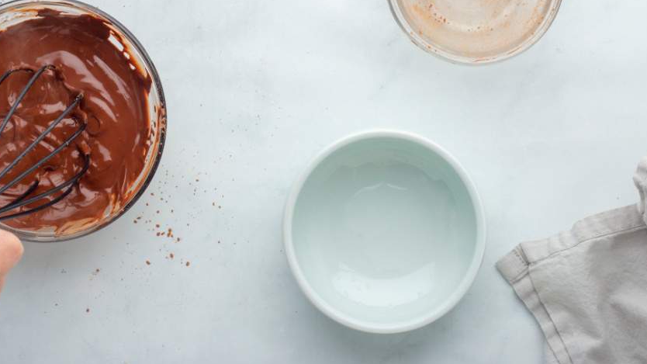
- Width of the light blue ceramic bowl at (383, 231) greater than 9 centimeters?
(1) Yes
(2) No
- (1) Yes
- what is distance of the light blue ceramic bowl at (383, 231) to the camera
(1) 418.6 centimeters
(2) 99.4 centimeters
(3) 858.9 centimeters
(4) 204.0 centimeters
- (2) 99.4 centimeters
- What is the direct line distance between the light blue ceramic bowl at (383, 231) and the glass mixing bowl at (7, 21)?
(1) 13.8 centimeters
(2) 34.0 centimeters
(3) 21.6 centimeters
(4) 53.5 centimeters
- (2) 34.0 centimeters
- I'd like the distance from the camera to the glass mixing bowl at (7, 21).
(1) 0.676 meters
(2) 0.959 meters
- (2) 0.959 meters
